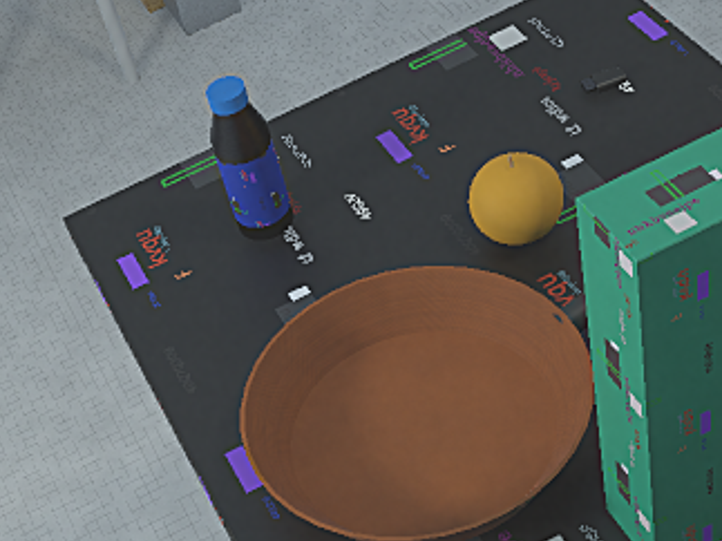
The actual distance between the bottle at pixel <247, 162> and the surface at <492, 488> is close to thirty-three centimetres.
In this image, the depth of the pan at pixel <419, 405> is roughly one hundred six centimetres.
The bottle at pixel <247, 162> appears at a camera distance of one hundred sixteen centimetres.
The depth of the surface at <358, 459> is one hundred three centimetres.
